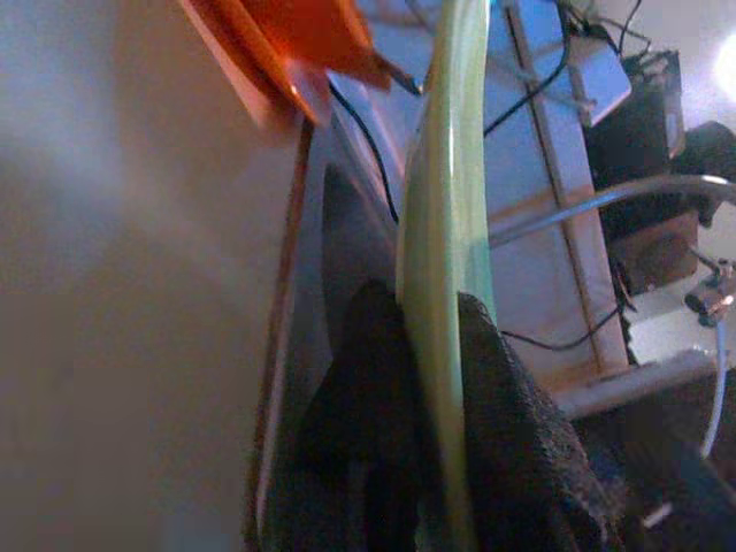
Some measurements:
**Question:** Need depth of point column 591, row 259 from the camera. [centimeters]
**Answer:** I'd estimate 61 centimeters.

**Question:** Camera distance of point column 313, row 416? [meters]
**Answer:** Roughly 0.06 meters.

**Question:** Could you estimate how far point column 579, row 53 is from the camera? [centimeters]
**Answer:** I'd say 45 centimeters.

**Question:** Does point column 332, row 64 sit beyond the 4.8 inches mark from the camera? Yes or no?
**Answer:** yes

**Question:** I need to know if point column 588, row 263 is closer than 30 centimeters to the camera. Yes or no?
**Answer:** no

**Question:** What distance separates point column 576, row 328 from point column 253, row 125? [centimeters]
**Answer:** ~66 centimeters

